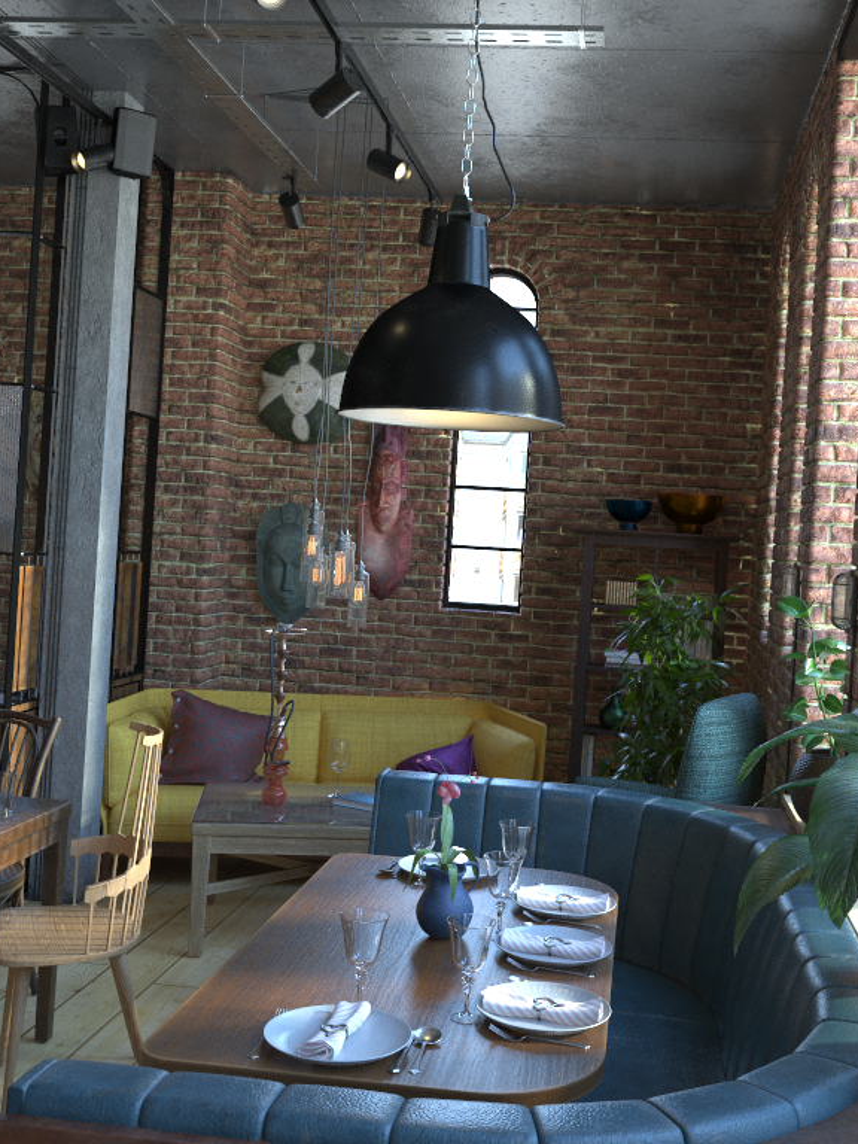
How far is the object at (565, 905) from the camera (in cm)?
338.0
